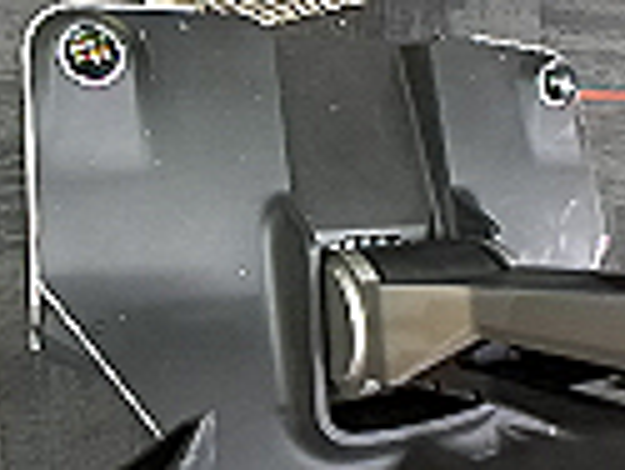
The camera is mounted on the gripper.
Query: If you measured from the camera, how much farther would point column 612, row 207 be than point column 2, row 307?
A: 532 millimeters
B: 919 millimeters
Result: A
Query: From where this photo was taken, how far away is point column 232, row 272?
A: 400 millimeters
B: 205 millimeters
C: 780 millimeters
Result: A
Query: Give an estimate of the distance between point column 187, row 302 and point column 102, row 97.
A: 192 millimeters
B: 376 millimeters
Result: A
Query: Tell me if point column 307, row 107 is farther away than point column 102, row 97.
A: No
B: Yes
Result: B
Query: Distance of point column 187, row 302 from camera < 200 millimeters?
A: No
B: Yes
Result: A
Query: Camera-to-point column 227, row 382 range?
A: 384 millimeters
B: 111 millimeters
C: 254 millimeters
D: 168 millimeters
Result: A
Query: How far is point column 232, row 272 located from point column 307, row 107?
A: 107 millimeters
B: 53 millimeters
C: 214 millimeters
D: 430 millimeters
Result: C
